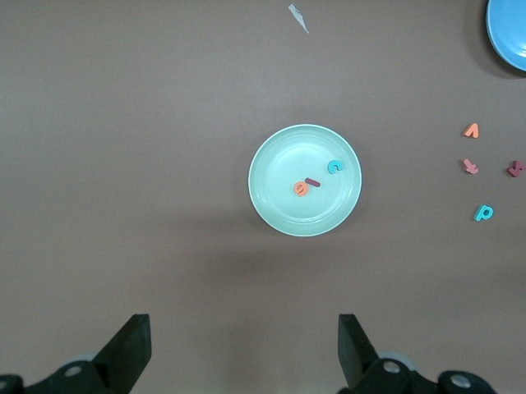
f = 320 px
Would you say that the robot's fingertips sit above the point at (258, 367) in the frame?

Yes

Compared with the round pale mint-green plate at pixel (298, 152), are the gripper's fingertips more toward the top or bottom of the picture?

Bottom

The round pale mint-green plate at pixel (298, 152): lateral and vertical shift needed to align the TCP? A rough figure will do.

7 cm right / 11 cm up

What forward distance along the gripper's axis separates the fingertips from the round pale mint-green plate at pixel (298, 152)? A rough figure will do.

About 42 cm

